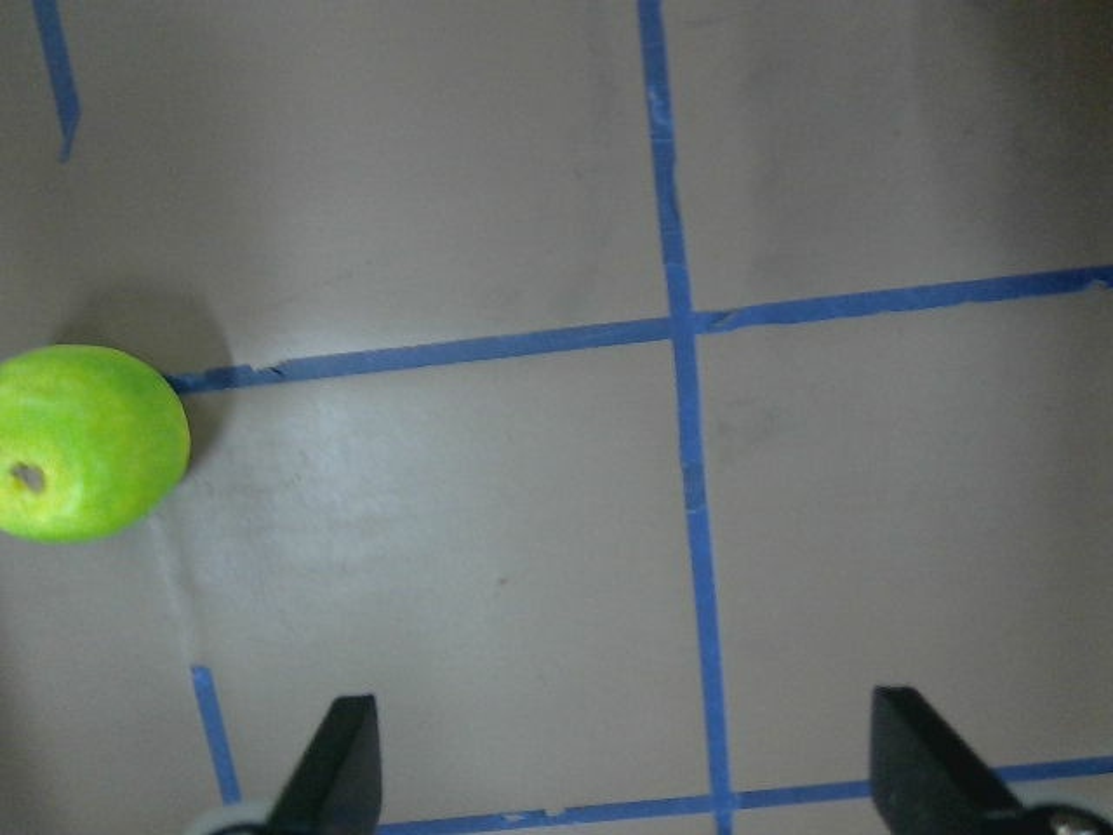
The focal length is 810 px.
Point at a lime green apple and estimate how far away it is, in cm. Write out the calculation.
Pixel: (94, 434)
Endpoints: (94, 347), (94, 536)
Size in pixels = 536 - 347 = 189 px
Physical size: about 7.7 cm
Distance from the camera = focal length * physical size / size in pixels = 810 * 7.7 / 189 = 33.0 cm
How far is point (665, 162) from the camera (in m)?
0.334
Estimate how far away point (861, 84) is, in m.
0.326
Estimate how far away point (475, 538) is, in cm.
37.5
